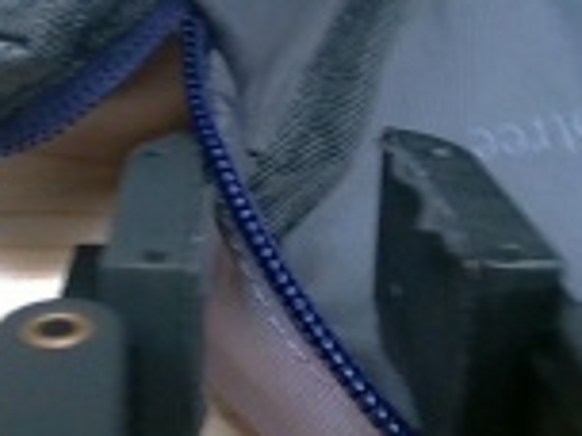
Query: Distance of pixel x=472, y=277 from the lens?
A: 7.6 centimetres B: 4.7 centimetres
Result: A
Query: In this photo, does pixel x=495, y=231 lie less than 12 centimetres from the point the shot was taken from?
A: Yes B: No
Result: A
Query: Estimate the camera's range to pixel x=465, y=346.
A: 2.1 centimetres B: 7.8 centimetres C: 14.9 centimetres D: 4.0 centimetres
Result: B
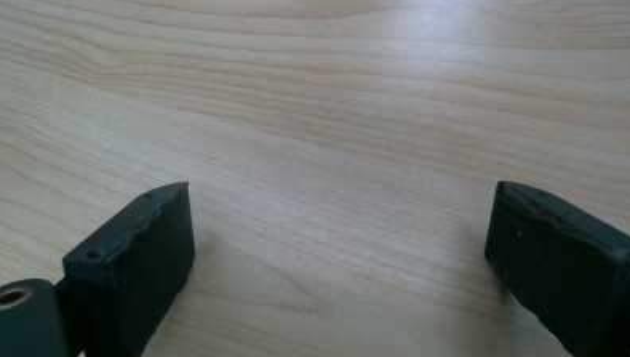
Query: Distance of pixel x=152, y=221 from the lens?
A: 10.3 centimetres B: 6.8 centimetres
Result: B
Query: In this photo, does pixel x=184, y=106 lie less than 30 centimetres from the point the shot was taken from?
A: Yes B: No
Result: A
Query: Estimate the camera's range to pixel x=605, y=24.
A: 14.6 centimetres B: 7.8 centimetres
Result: A
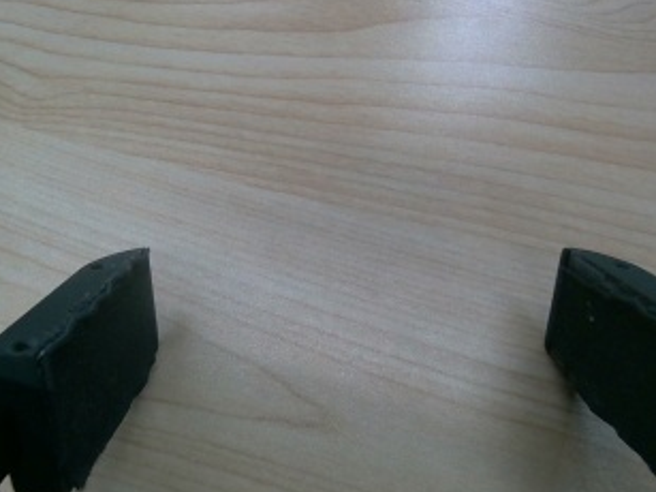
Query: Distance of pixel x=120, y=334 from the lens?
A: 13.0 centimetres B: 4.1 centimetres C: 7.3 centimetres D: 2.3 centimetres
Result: C
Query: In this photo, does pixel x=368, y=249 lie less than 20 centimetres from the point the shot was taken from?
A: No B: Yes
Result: B
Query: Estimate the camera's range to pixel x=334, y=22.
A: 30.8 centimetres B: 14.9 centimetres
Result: B
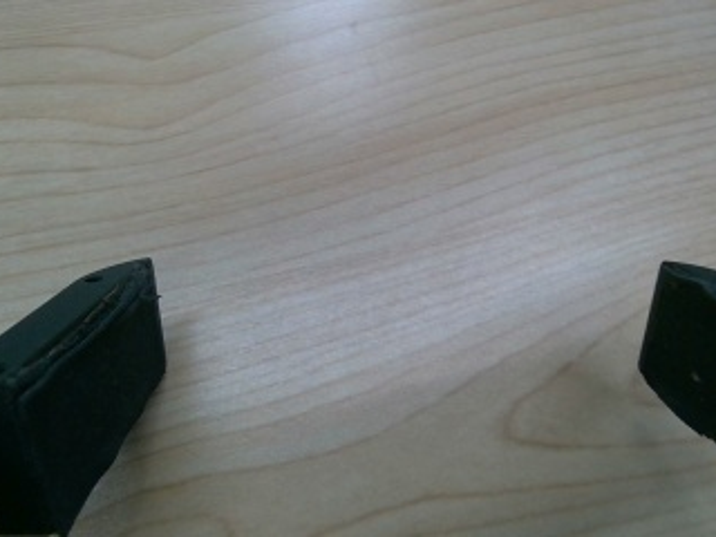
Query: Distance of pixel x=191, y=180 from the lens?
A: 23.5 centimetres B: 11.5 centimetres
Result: B
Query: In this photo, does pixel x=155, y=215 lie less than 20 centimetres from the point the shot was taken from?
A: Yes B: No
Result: A
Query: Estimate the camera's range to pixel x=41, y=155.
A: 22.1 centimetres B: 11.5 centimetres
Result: B
